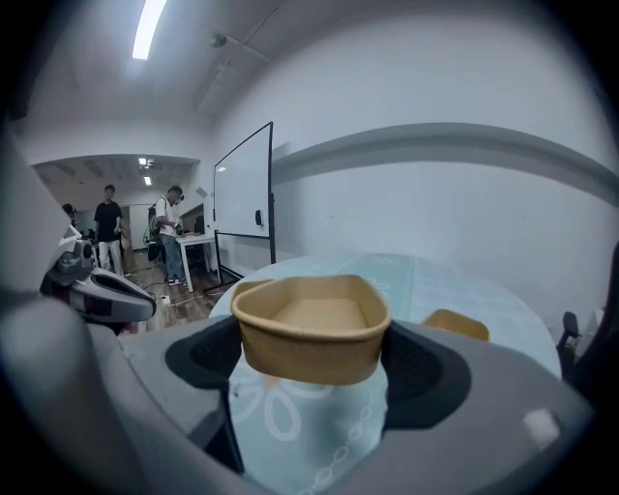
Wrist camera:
(1) If you measured from the camera, how much farther would point column 203, row 141 be than point column 355, row 245?
Solution: 103.9 centimeters.
(2) Could you work out the distance between point column 226, row 147 and point column 403, row 308?
Solution: 265.3 centimeters.
(3) Compare the depth of point column 403, row 308 and point column 394, row 123; which is closer to the camera?
Solution: Point column 403, row 308.
(4) What is the range offset of point column 265, row 218 behind point column 307, row 287?
Solution: 90.6 centimeters.
(5) What distance is point column 226, row 147 from the camera at?
Solution: 174.7 centimeters.
(6) Kindly provide the distance between point column 307, row 287 and point column 203, row 141.
Solution: 349.5 centimeters.
